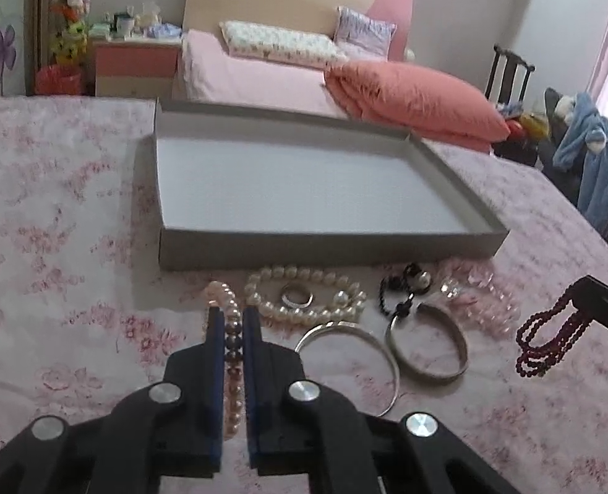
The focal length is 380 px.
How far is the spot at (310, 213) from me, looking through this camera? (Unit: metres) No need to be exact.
about 0.32 m
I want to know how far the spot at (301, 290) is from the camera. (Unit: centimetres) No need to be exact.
about 26 cm
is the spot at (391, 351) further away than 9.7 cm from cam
yes
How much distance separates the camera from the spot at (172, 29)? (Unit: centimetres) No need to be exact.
about 174 cm
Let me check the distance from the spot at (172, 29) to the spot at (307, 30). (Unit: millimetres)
about 832 mm
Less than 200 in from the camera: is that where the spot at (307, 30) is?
yes
